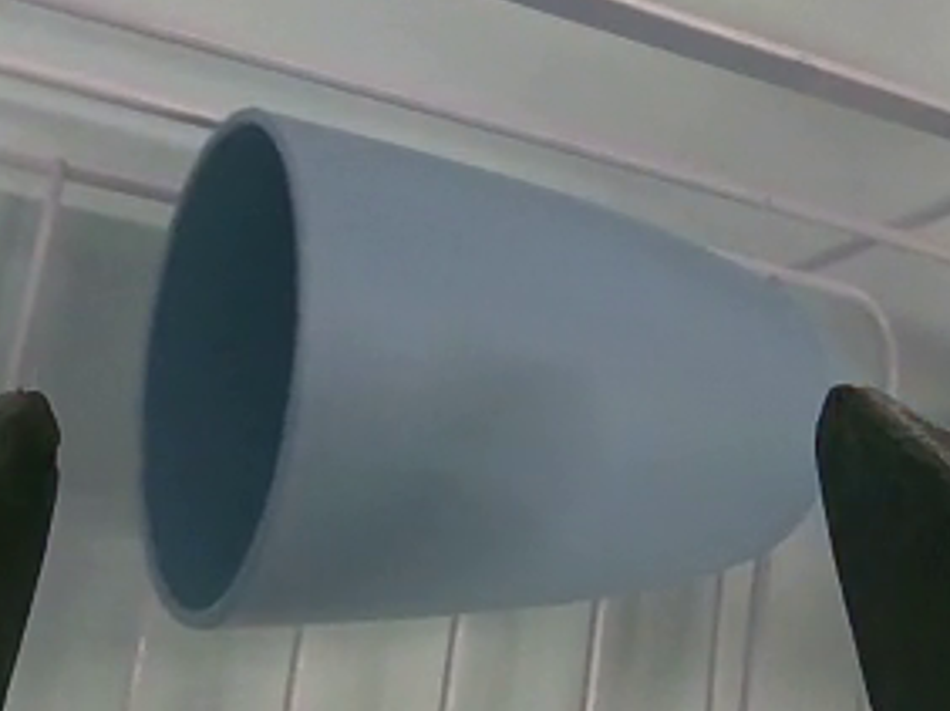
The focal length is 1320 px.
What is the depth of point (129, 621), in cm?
25.1
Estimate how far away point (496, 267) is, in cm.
19.5
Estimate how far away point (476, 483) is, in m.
0.189
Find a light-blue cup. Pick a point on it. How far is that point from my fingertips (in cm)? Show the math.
Where the fingertips would meet: pixel (433, 426), depth ≈ 14.9 cm
Light-blue cup: pixel (449, 385), depth ≈ 18.6 cm
Forward = object depth − fingertip depth = 18.6 − 14.9 = 3.7 cm
Right of the fingertips ≈ 0.2 cm
Down from the fingertips ≈ -0.1 cm
Straight-line distance = √(forward² + right² + down²) = √(3.7² + 0.2² + (-0.1)²) = 3.7 cm
